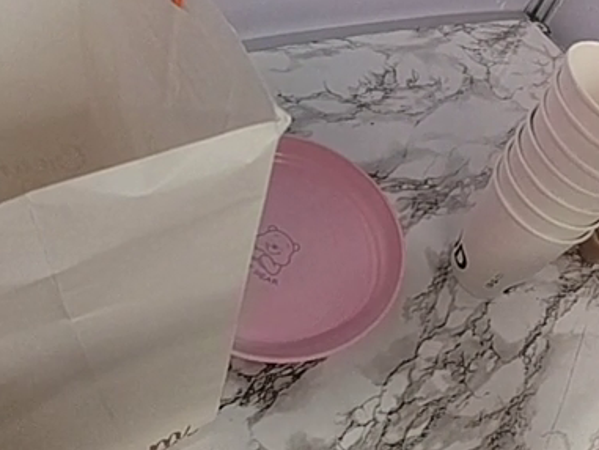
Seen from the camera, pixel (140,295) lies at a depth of 13.3 centimeters.
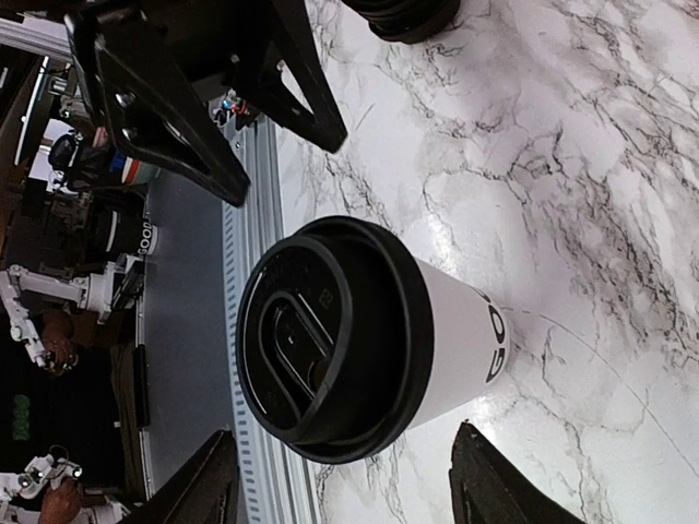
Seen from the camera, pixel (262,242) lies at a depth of 38.7 centimeters.
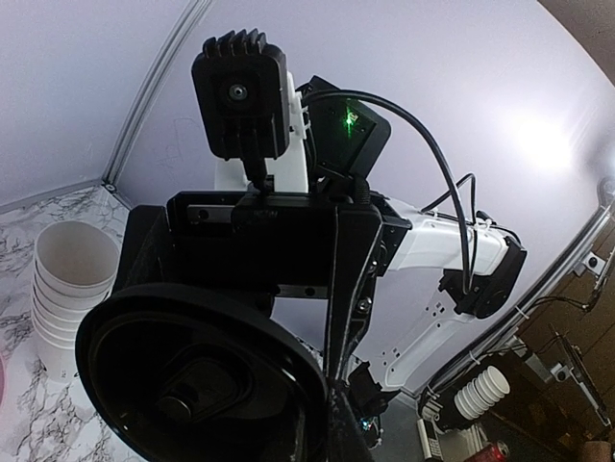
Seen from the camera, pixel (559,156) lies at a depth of 55.5 centimeters.
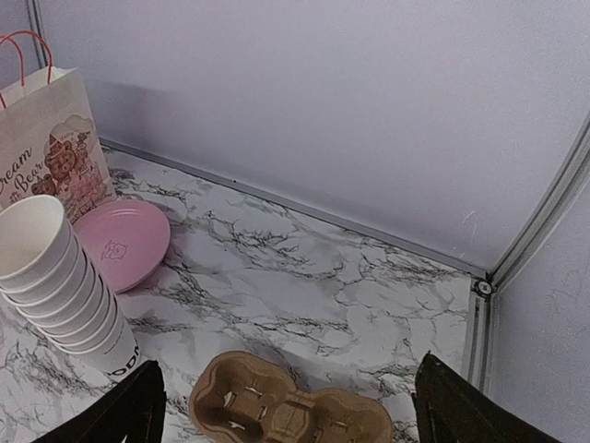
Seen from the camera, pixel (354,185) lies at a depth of 52.1 centimeters.
